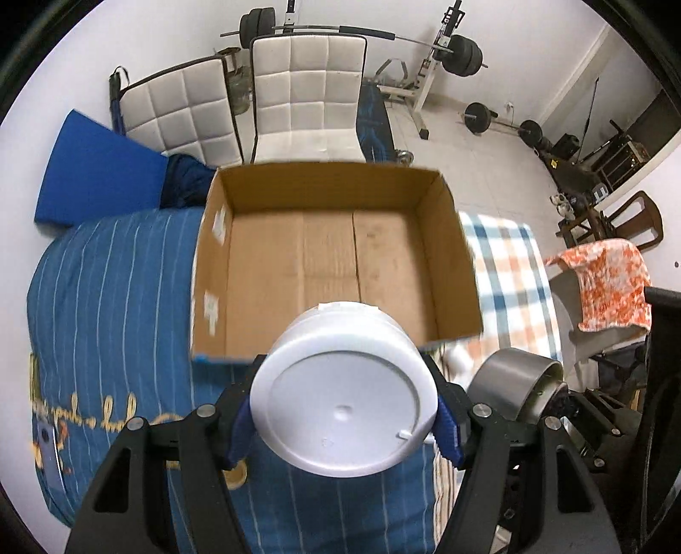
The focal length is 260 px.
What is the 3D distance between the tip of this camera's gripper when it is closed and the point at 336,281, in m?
0.26

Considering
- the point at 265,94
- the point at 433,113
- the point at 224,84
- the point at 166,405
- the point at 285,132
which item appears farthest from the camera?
the point at 433,113

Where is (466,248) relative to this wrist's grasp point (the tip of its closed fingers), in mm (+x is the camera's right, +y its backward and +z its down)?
(162, -181, -87)

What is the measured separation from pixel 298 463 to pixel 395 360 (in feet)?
0.19

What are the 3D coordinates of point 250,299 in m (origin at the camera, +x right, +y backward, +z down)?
(-0.133, -0.360, 0.016)

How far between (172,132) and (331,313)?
2.998ft

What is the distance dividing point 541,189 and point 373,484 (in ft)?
8.10

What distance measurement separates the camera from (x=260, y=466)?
291mm

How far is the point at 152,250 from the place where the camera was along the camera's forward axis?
1.149 ft

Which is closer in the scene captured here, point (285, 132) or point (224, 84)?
point (224, 84)

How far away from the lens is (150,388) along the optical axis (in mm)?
294

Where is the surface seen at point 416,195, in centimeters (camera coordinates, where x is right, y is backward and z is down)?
(12.2, -40.2, -15.3)

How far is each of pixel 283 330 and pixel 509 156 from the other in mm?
2409

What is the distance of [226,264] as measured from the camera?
1.179 ft

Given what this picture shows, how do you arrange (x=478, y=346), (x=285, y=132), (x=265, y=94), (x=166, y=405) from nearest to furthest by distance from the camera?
(x=166, y=405), (x=478, y=346), (x=265, y=94), (x=285, y=132)

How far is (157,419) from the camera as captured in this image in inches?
11.11

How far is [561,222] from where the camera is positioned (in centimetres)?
155.5

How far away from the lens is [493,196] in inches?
59.25

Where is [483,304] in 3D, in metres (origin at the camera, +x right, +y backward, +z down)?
(0.243, -0.404, 0.028)

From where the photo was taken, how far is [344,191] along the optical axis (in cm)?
38.4

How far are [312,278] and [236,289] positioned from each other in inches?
4.54

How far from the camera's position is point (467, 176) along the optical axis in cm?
151.6

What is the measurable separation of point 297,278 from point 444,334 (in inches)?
9.22

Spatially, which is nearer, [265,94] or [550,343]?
[550,343]

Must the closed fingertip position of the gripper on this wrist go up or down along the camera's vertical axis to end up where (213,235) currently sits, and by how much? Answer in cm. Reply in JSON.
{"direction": "up", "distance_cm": 10.5}

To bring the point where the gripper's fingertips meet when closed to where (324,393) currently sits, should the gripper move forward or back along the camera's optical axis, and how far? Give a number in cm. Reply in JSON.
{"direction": "back", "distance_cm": 4.8}

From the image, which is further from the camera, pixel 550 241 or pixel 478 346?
pixel 550 241
